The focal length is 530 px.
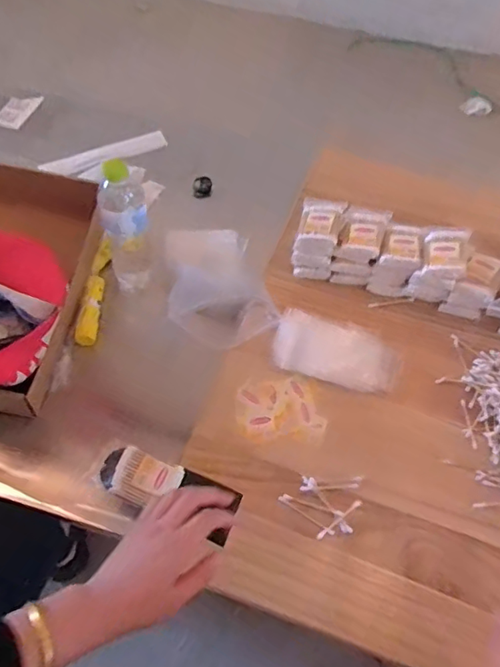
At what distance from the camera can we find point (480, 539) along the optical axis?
62.9 centimetres

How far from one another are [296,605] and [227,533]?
0.349ft

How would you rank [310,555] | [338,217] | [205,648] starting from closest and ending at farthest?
[310,555]
[338,217]
[205,648]

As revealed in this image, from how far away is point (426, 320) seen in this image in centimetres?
79.9

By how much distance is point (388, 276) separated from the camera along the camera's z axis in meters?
0.798

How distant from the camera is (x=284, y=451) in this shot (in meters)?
0.678

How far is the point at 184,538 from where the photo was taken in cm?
49.8

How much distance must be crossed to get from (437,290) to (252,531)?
16.82 inches

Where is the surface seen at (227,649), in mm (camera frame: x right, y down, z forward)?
(-42, 599, 1027)

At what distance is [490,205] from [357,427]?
1.059 meters

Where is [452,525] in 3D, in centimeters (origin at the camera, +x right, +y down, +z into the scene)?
(24.2, 22.9, 63.5)

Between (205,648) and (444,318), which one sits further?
(205,648)

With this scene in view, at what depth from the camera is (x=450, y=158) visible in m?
1.633

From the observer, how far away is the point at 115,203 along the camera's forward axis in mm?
746

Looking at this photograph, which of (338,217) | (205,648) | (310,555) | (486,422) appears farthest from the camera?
(205,648)

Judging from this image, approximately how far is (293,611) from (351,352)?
328 mm

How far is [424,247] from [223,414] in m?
0.372

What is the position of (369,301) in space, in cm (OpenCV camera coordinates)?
(18.6, -5.1, 81.6)

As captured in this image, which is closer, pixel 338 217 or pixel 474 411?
pixel 474 411

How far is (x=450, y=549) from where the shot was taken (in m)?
0.638

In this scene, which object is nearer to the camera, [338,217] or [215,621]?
[338,217]

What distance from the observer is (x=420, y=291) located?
0.786 meters

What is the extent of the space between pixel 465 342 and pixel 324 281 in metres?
0.230
